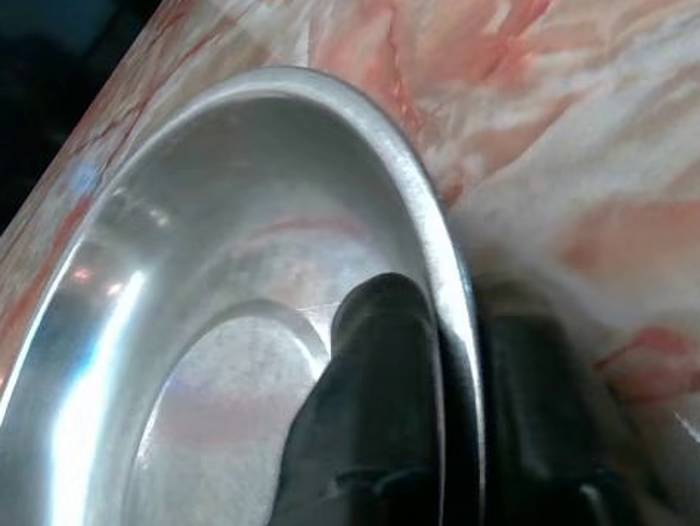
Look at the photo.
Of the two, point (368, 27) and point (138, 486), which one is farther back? point (368, 27)
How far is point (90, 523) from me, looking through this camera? around 19.1 cm
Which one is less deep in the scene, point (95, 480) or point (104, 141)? point (95, 480)
